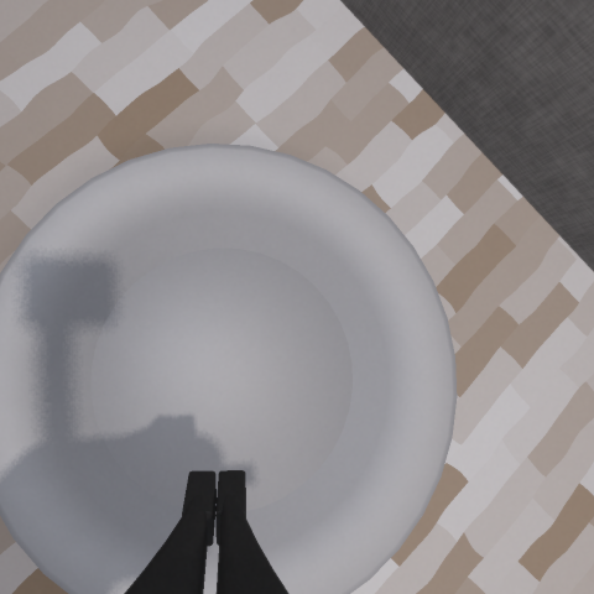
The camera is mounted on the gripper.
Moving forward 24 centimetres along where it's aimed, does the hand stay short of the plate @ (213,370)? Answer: nope
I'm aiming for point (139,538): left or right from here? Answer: left
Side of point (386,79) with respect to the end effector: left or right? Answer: right
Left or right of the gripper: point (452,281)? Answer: right
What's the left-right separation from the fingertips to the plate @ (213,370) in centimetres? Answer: left: 0.7 centimetres
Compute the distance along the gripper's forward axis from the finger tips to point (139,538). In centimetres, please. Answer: 6.6 centimetres
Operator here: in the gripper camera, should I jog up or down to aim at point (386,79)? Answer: up
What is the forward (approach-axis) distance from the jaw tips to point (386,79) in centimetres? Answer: 18.7 centimetres
